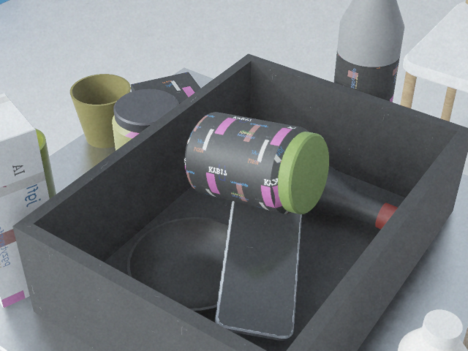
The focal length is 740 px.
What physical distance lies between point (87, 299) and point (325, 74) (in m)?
2.017

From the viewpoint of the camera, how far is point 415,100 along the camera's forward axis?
2.457 metres

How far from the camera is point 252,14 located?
294.6 centimetres

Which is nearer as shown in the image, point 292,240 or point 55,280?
point 55,280

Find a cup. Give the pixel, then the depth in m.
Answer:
(98, 114), 0.945 m

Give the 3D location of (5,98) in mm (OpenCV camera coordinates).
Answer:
(-222, -75, 717)

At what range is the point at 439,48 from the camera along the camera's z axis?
1.791m

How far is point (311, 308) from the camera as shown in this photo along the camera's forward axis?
30.19 inches

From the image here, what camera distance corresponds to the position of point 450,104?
85.66 inches

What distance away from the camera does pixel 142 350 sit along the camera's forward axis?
2.205 feet

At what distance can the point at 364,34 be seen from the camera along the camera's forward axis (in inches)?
33.24

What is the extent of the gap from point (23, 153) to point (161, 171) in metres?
0.203

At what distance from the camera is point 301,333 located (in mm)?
593

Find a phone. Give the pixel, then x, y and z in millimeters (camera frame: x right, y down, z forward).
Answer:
(259, 273), at (26, 99, 748)

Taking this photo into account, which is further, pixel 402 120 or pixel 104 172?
pixel 402 120

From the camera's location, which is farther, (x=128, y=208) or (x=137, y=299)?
(x=128, y=208)

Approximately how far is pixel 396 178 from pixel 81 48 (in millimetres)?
2035

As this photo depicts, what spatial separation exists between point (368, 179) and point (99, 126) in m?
0.353

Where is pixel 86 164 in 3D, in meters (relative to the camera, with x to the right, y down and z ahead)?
(-0.192, -0.014, 0.962)
